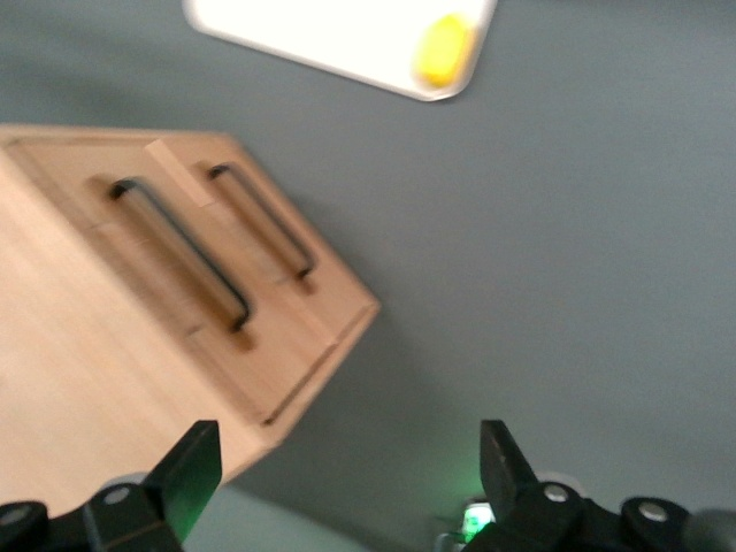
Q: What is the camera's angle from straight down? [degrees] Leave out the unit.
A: 24
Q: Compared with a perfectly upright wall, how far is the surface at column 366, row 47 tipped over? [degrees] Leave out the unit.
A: 89
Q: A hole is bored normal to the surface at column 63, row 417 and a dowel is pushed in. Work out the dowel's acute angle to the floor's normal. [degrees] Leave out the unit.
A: 2
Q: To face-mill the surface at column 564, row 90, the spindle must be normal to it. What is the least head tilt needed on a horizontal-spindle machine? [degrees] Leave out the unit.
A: 90
